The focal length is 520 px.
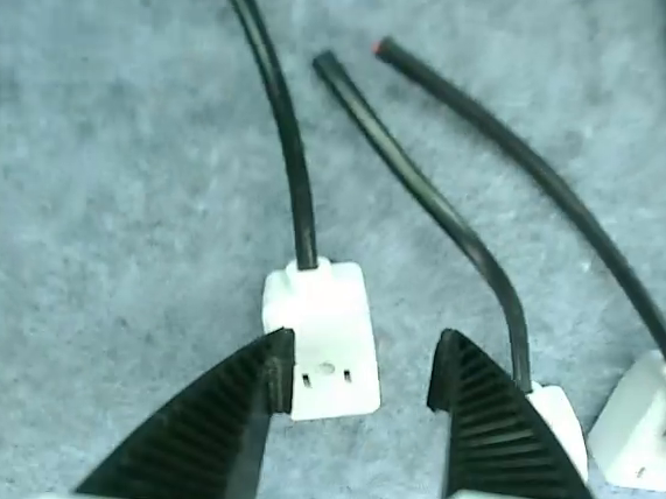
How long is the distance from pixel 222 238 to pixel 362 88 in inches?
2.26

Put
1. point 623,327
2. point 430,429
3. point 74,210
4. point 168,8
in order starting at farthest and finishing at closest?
point 430,429 > point 623,327 > point 74,210 > point 168,8

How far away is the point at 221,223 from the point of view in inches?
5.77

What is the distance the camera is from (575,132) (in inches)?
5.21

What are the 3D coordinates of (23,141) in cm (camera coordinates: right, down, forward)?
(-7.8, -2.7, 13.4)

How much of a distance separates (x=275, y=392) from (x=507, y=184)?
8.1 centimetres

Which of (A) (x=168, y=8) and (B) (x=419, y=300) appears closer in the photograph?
(A) (x=168, y=8)

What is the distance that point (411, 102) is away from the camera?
128 mm

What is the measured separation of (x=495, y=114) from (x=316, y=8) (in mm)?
50

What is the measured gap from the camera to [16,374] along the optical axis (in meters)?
0.182

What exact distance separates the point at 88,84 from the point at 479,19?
9.2cm

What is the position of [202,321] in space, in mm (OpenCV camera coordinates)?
(-41, 23, 167)

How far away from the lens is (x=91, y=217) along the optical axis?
14.6 centimetres

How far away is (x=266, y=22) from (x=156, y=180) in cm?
5.0

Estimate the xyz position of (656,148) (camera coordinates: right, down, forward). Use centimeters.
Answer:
(8.3, -2.6, 13.5)

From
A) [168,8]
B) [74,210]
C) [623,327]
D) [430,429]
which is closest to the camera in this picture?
[168,8]

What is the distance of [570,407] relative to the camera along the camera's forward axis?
0.575ft

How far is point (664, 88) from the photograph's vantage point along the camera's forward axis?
126mm

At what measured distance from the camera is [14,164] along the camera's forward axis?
0.451 feet

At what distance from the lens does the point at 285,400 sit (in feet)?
0.376

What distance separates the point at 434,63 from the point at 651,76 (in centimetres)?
5.2

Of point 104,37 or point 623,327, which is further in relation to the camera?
point 623,327
